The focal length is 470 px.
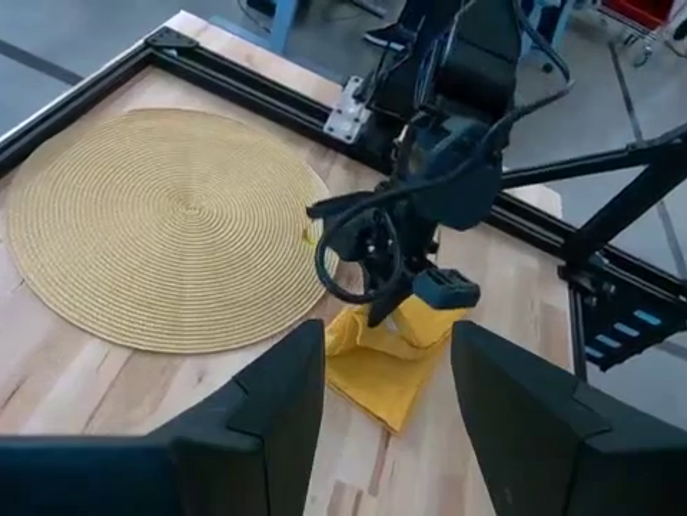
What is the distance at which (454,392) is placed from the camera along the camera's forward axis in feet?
1.749

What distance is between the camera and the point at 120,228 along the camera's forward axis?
1.682 ft

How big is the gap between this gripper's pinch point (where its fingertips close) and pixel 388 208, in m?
0.281

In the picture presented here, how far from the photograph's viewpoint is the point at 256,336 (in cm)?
49.1

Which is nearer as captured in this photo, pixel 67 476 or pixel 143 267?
pixel 67 476

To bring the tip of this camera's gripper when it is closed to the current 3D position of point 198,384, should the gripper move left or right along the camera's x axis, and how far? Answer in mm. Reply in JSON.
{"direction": "left", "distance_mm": 149}

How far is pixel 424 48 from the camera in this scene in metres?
0.587

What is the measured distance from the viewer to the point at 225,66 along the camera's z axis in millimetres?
732

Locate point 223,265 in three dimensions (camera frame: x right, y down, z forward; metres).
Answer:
(-0.136, 0.009, 0.530)

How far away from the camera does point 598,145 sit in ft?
10.061

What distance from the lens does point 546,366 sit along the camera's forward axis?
0.080 m

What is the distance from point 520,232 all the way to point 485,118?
0.414m

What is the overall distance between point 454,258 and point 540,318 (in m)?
0.147

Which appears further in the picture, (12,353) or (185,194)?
(185,194)

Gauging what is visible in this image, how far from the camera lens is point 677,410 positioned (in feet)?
5.707

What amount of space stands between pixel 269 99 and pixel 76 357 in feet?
1.549

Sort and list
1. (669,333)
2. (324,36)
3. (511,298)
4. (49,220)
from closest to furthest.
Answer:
(49,220)
(511,298)
(669,333)
(324,36)

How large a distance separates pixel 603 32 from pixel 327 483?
562.2cm

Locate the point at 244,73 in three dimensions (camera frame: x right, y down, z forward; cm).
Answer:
(-15.7, -29.1, 73.4)

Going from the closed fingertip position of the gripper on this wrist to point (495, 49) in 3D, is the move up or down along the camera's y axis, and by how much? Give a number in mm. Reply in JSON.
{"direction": "up", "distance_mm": 189}

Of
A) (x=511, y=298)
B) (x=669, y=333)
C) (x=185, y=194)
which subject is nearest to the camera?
(x=185, y=194)

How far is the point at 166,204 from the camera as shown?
0.553 meters

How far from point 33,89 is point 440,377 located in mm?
1904

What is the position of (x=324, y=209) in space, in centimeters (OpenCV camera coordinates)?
(-1.8, -4.5, 43.9)

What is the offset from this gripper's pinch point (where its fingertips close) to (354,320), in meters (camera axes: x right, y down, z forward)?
(0.001, 0.045, 0.376)

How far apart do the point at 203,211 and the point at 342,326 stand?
0.743ft

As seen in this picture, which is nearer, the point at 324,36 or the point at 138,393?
the point at 138,393
